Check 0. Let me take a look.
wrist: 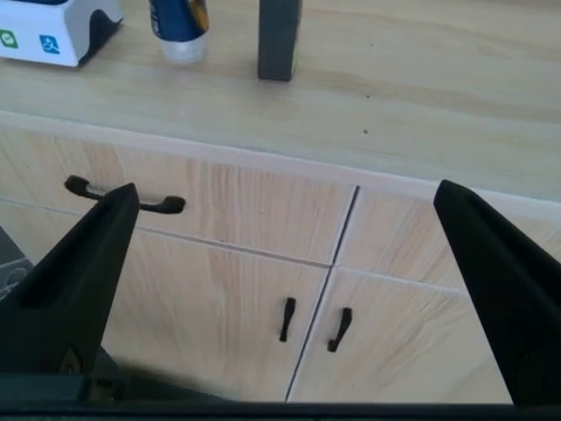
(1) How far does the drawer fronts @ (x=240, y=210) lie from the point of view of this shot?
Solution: Approx. 376 millimetres
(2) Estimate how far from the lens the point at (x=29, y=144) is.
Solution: Approx. 362 millimetres
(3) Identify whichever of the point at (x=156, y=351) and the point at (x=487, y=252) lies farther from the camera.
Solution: The point at (x=156, y=351)
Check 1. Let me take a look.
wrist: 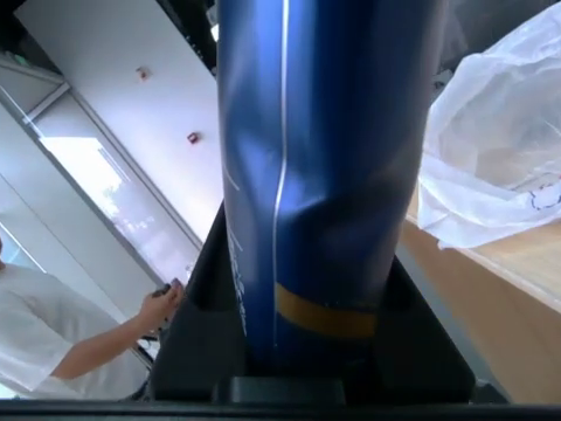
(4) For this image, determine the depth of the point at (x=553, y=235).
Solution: Approx. 389 millimetres
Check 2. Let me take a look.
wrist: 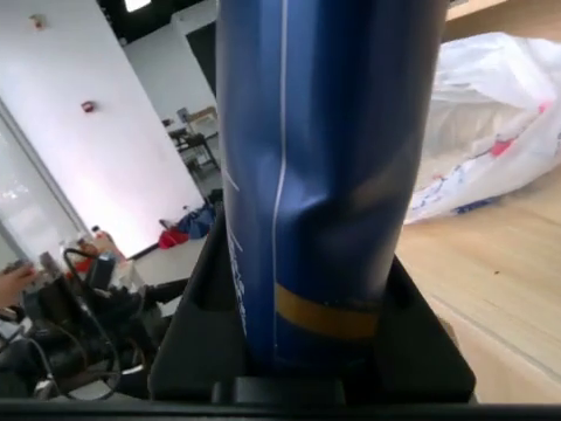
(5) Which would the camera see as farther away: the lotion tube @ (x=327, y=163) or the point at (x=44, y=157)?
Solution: The point at (x=44, y=157)
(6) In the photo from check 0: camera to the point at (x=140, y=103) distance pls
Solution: Approx. 360 millimetres
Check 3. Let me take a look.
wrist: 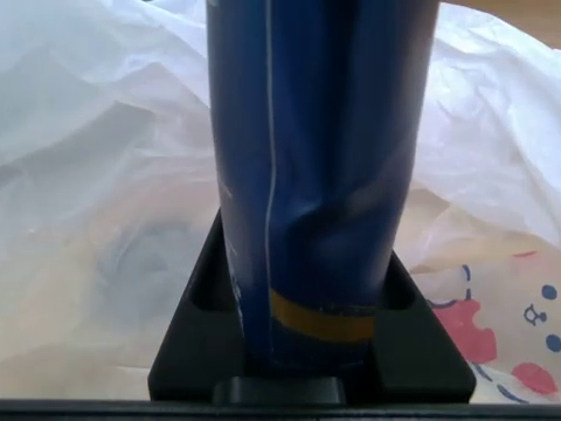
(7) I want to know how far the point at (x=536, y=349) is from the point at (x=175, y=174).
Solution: Approx. 184 millimetres
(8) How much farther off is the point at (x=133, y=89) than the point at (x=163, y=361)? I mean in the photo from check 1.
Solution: Approx. 2749 millimetres
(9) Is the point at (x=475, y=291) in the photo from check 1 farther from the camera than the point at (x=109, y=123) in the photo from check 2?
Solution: No
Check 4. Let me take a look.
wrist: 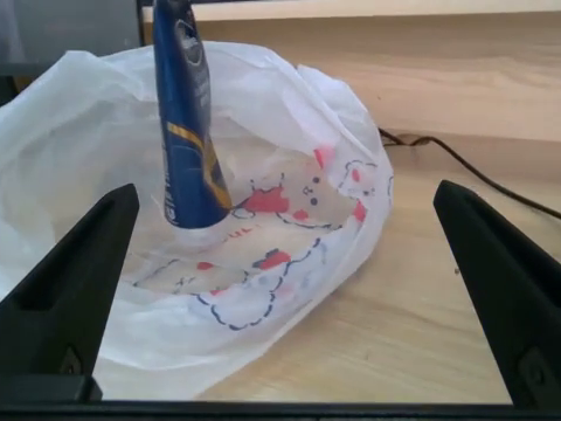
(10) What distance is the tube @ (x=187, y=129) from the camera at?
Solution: Approx. 260 millimetres
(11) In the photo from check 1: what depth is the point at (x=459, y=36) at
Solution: Approx. 818 millimetres
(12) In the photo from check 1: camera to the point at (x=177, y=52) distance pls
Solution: Approx. 2770 millimetres
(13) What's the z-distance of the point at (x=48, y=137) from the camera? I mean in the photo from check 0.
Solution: Approx. 350 millimetres
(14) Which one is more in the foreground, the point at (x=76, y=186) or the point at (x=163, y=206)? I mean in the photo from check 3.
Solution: The point at (x=76, y=186)
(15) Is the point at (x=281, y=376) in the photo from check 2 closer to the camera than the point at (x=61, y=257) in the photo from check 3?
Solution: Yes
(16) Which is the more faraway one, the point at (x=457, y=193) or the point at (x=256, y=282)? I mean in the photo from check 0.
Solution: The point at (x=256, y=282)
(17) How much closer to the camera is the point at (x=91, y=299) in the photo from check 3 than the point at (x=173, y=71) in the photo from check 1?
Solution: 2634 millimetres
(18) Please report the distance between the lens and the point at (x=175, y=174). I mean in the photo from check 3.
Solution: Approx. 170 millimetres
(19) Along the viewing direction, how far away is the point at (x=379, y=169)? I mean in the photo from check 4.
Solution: Approx. 302 millimetres
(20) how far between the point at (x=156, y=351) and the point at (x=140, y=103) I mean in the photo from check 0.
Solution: Approx. 733 millimetres
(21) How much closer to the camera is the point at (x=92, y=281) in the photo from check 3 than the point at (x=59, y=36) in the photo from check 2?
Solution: 2147 millimetres
